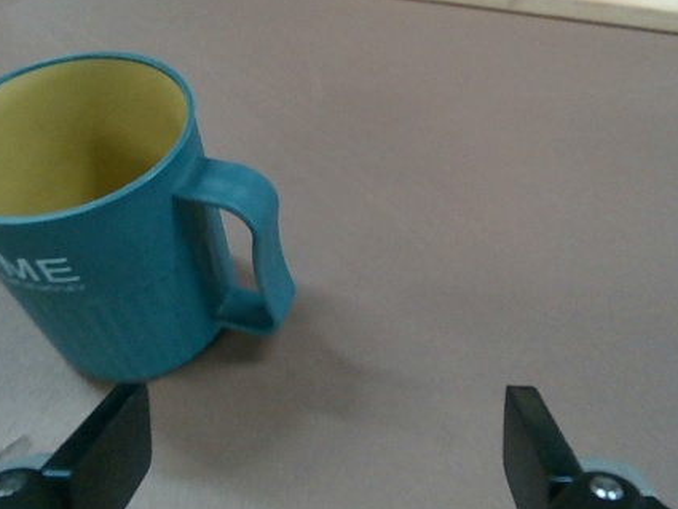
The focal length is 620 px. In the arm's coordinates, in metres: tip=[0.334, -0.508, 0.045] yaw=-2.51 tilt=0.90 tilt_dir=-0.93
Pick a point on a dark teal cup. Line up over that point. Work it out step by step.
Dark teal cup: pixel (70, 166)
Where the gripper would land: (339, 501)
Error right in the picture ≈ -0.103 m
Error up in the picture ≈ 0.105 m
Picture right, in the arm's axes = (cos(yaw), sin(yaw)) = (cos(-2.51), sin(-2.51)) = (-0.807, -0.590)
Picture up, in the arm's axes = (-sin(yaw), cos(yaw)) = (0.590, -0.807)
Move = error right × picture right + error up × picture up = -0.103 × (-0.807, -0.590) + 0.105 × (0.590, -0.807) = (0.145, -0.024) m
Target = tip + move = (0.334, -0.508) + (0.145, -0.024) = (0.479, -0.532) m
Length of the move = √(0.145² + (-0.024)²) = 0.147 m
Already lined up (within 0.02 m)? 0.147 ≥ 0.02, so no
